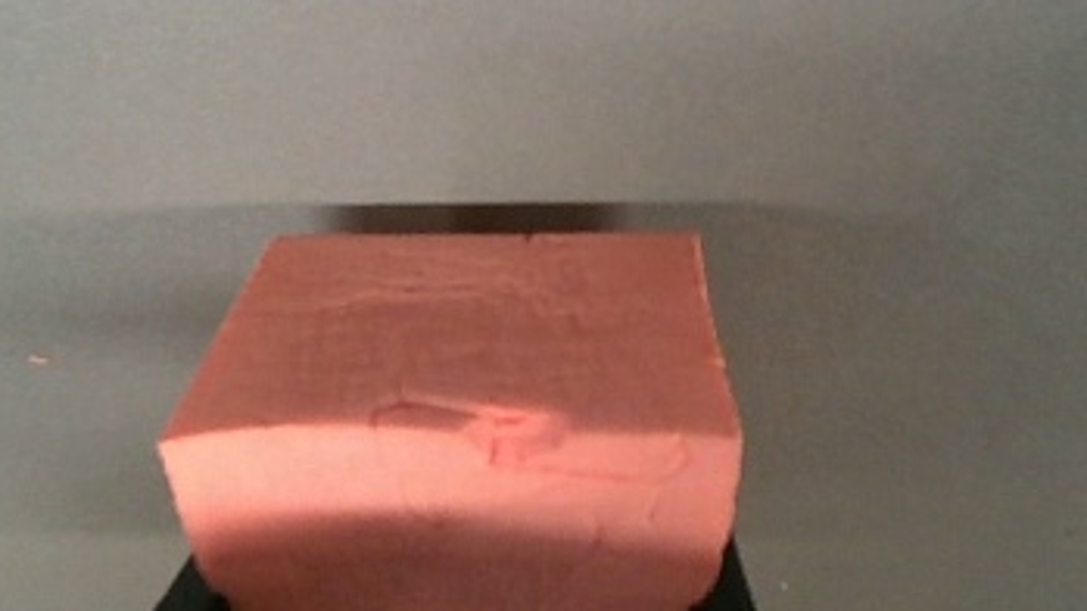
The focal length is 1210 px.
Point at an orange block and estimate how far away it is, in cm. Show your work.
Pixel: (453, 453)
Endpoints: (198, 560), (719, 555)
Size in pixels = √((719 - 198)² + (560 - 555)²) = 521 px
Real size ≈ 5.6 cm
Distance from the camera = focal length · real size / size in pixels = 1210 · 5.6 / 521 = 13.0 cm
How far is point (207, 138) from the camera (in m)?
0.19
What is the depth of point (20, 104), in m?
0.19
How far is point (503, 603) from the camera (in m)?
0.13
